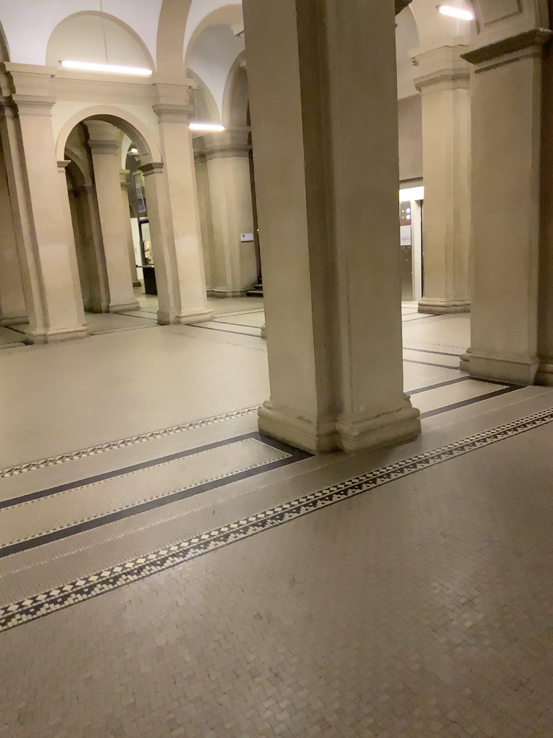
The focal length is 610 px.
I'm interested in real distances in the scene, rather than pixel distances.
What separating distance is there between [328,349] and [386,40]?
2.18 meters

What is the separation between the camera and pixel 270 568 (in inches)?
118

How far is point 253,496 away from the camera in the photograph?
386 centimetres

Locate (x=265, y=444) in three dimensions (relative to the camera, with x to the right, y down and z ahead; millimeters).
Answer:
(-82, 659, 4867)

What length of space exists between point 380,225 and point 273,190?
2.66 feet

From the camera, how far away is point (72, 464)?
4.63m

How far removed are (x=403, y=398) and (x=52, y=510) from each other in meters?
2.69

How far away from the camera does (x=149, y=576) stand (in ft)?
9.75

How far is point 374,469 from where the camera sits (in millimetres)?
4125

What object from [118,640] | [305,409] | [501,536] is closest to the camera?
[118,640]

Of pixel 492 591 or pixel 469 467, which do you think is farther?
pixel 469 467

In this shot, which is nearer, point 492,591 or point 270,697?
point 270,697

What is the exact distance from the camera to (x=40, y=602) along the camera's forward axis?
2.79 metres

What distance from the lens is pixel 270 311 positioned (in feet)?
15.7

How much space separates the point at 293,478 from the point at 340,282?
143 cm

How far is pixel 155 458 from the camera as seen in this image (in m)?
4.68

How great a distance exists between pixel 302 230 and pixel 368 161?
2.17ft

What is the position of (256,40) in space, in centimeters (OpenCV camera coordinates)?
(-13, -221, 424)

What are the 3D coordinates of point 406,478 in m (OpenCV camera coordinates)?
(0.84, 0.76, 3.94)

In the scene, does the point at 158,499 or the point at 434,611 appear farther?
the point at 158,499

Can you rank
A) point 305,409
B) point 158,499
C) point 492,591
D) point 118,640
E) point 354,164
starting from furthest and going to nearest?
1. point 305,409
2. point 354,164
3. point 158,499
4. point 492,591
5. point 118,640

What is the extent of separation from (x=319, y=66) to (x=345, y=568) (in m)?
3.22

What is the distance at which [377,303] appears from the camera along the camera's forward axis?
4.49 metres
